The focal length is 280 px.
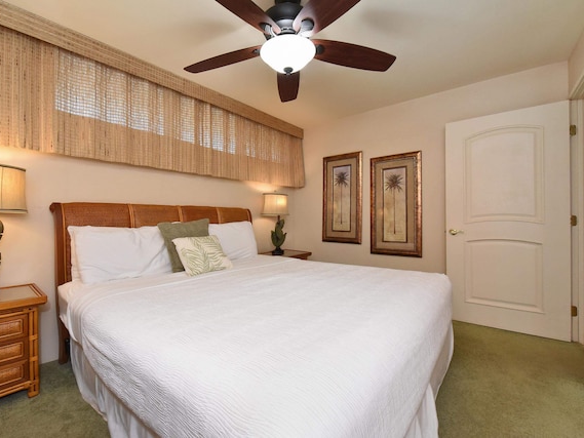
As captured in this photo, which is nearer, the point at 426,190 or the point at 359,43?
the point at 359,43

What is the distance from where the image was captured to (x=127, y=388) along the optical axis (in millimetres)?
974

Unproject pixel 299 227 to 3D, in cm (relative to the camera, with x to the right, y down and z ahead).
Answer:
(11, 13, 434)

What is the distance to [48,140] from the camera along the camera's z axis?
1.98m

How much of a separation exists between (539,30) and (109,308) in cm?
334

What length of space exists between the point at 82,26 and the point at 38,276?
72.2 inches

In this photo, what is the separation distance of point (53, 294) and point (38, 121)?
4.18ft

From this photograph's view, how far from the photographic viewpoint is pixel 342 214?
12.6 feet

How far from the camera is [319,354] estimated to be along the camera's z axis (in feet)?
2.82

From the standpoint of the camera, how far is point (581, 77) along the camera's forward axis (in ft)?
6.99

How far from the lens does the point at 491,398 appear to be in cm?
168

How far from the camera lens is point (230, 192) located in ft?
11.3

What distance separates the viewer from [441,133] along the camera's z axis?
3109 mm

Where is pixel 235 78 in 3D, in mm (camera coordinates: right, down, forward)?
(-551, -1369, 2717)

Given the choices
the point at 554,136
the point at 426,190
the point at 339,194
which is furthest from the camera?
the point at 339,194

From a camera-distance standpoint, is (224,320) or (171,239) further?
(171,239)

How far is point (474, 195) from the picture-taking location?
112 inches

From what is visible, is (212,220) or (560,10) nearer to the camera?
(560,10)

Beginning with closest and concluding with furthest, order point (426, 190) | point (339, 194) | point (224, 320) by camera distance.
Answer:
point (224, 320) < point (426, 190) < point (339, 194)

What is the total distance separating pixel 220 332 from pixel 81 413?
3.95 ft

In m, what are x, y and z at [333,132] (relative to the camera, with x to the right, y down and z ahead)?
(0.58, -1.22, 3.96)

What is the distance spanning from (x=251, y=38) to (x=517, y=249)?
2.97 m

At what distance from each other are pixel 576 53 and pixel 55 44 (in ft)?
13.0
